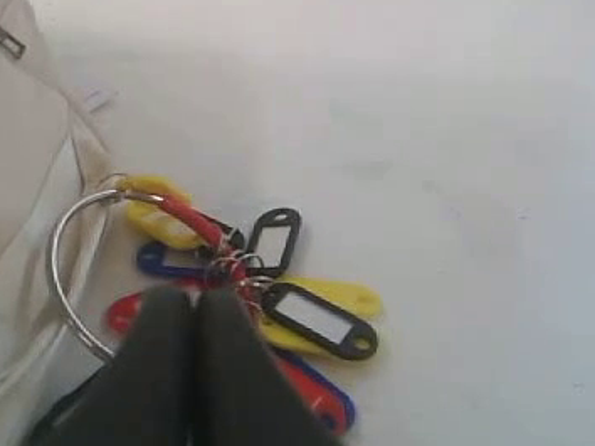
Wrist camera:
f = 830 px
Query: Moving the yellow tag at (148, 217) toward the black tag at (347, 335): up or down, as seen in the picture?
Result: down
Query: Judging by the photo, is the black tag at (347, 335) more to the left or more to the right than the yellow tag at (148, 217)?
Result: right
